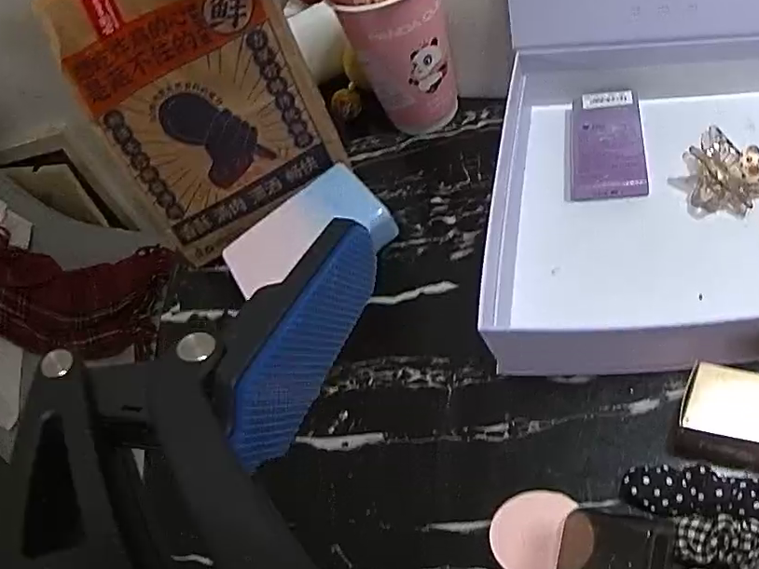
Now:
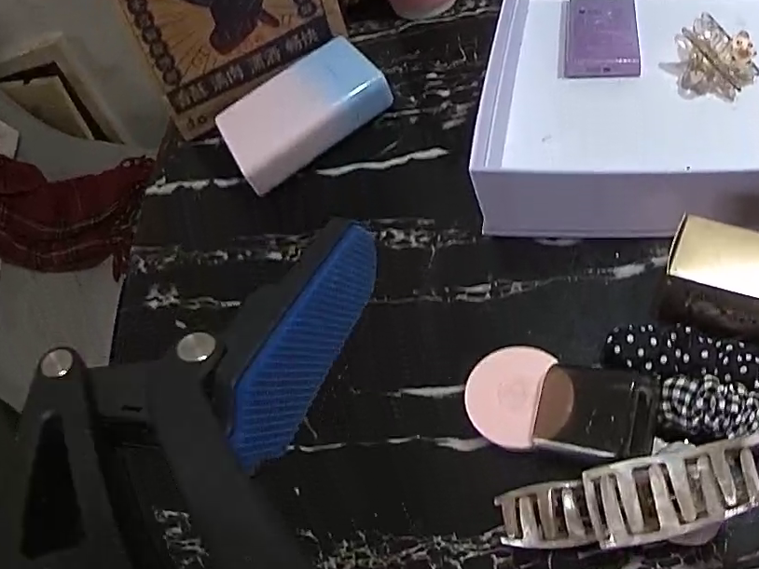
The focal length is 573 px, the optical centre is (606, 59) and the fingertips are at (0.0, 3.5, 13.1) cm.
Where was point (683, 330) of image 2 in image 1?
[698, 470]
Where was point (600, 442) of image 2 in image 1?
out of view
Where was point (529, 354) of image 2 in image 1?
[550, 498]
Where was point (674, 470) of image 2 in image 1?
out of view
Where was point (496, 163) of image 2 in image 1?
[504, 317]
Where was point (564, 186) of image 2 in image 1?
[574, 340]
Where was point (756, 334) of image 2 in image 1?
out of view
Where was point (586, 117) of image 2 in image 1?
[595, 245]
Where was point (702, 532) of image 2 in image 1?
out of view
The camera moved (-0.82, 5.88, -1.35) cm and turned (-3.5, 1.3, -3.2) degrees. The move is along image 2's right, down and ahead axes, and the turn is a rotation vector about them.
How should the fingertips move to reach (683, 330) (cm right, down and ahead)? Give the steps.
In image 1: (698, 470)
Lens distortion: too large to triangulate
Depth by eye ≈ 25.1 cm
Right of the camera ≈ 3.7 cm
Down from the camera ≈ 13.0 cm
Offset = (right, down, depth) - fingertips = (3.7, 13.0, 25.1) - (0.0, 3.5, 13.1) = (3.7, 9.5, 12.0) cm
If I closed now, would that point be between the fingertips? no
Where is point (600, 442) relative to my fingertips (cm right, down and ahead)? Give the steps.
In image 1: out of view, so can't triangulate
Depth by eye ≈ 19.9 cm
Right of the camera ≈ -0.3 cm
Down from the camera ≈ 15.9 cm
Offset = (right, down, depth) - fingertips = (-0.3, 15.9, 19.9) - (0.0, 3.5, 13.1) = (-0.3, 12.4, 6.8) cm
If I closed now, would that point be between the fingertips? no
